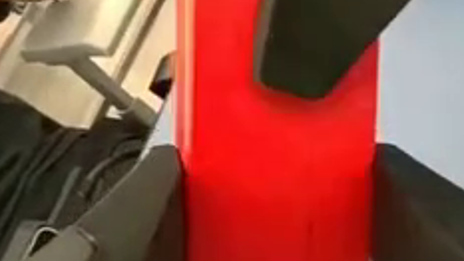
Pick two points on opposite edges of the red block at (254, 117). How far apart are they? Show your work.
Real span ~ 3.1 cm
Opposite edges: (178, 117), (375, 117)
Apparent span = 375 - 178 = 197 px
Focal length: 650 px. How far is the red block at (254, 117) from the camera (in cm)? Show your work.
Depth = focal length * real span / apparent span = 650 * 3.1 / 197 = 10.2 cm
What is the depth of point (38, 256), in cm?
6.7
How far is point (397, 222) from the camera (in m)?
0.085
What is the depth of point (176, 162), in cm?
9.7
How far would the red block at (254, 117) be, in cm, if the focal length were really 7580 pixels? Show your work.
Depth = focal length * real span / apparent span = 7580 * 3.1 / 197 = 119.3 cm
